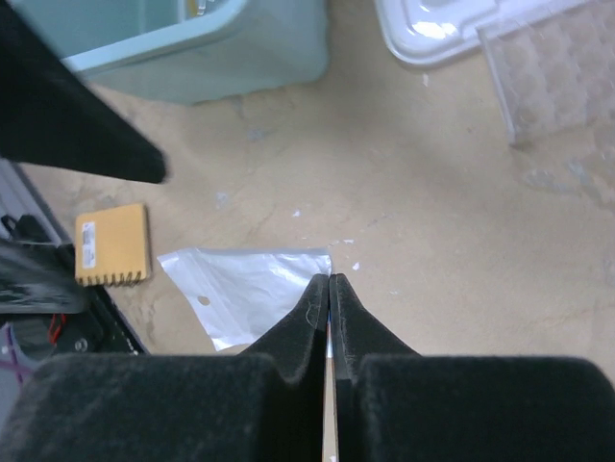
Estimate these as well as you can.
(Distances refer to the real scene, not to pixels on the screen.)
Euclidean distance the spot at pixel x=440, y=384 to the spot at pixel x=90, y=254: 51 centimetres.
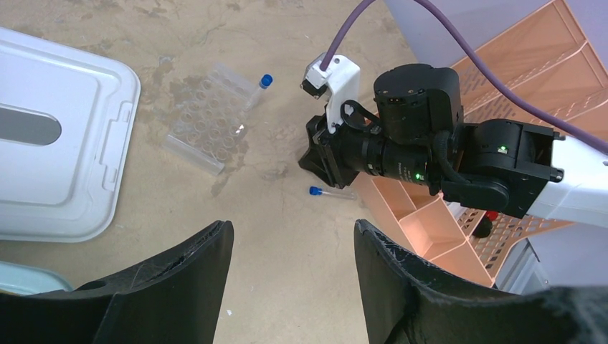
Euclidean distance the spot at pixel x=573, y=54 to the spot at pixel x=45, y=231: 71 centimetres.
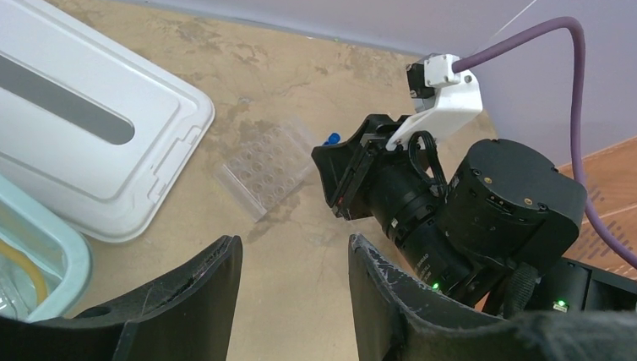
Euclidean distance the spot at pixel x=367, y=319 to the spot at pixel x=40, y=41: 47 centimetres.
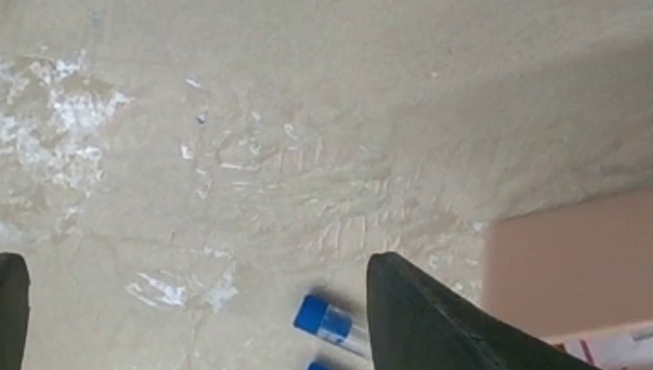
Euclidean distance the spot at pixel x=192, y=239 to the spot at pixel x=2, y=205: 8 centimetres.
